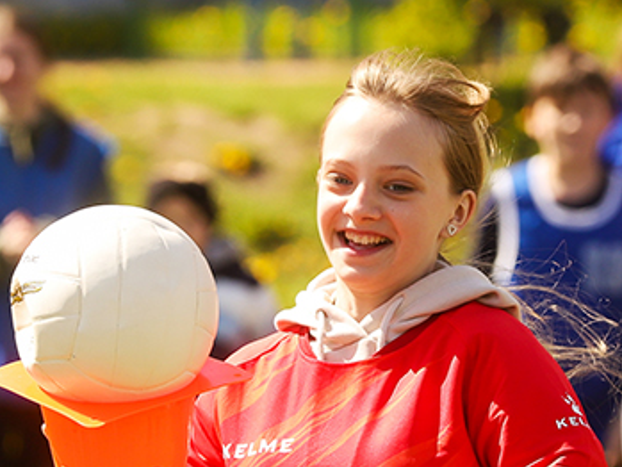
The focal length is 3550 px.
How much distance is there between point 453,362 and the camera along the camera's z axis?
5216mm

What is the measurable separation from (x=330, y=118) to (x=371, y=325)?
331mm

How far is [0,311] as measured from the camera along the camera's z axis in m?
13.7

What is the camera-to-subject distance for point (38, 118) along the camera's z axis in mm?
13914

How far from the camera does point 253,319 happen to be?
12293 millimetres

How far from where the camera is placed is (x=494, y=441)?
512cm

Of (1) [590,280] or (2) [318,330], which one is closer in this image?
(2) [318,330]

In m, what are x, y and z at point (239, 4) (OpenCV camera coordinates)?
(-0.78, -2.52, 39.14)

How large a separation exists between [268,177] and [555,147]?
17.9 meters

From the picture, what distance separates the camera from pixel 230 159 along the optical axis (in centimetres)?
2917

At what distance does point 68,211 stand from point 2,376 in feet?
27.3

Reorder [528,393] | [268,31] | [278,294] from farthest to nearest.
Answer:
[268,31] > [278,294] > [528,393]

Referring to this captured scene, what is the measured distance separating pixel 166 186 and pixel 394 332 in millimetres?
6889

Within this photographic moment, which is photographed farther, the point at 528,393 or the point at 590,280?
the point at 590,280

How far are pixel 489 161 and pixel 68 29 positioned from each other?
31.4 metres

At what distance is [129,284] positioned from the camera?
529cm

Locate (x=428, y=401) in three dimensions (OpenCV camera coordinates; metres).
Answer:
(0.17, 0.25, 5.23)

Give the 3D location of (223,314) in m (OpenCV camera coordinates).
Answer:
(-0.30, 0.28, 12.08)

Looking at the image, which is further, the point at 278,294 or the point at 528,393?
the point at 278,294

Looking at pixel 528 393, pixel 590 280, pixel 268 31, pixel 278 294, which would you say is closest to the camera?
pixel 528 393

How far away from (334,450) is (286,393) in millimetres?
259

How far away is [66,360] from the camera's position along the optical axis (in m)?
5.27

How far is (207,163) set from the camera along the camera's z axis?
29462mm
